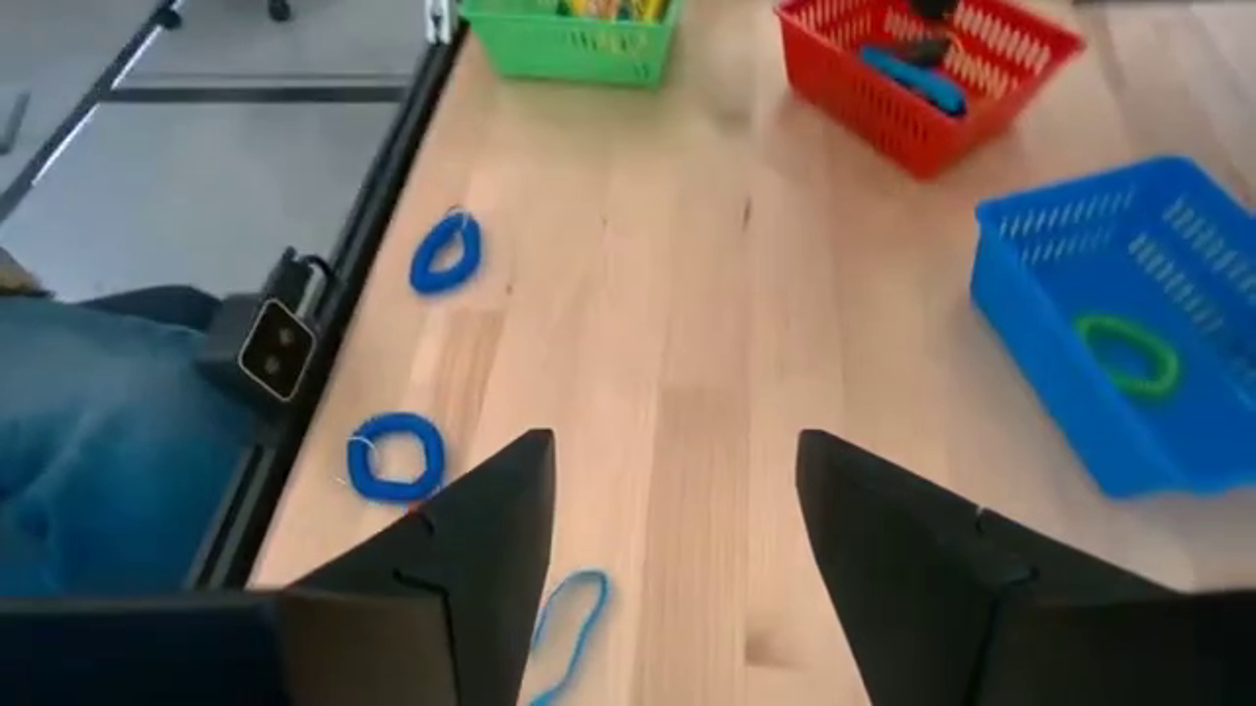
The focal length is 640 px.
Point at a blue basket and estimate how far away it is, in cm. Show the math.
Pixel: (1123, 244)
Opposite edges: (1113, 171), (1113, 495)
Apparent size = 495 - 171 = 324 px
True size ≈ 16.0 cm
Distance from the camera = focal length · true size / apparent size = 640 · 16.0 / 324 = 31.6 cm
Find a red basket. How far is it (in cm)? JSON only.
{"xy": [1013, 48], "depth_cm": 40.0}
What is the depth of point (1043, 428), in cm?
30.9
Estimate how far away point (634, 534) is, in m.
0.299
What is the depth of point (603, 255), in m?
0.388
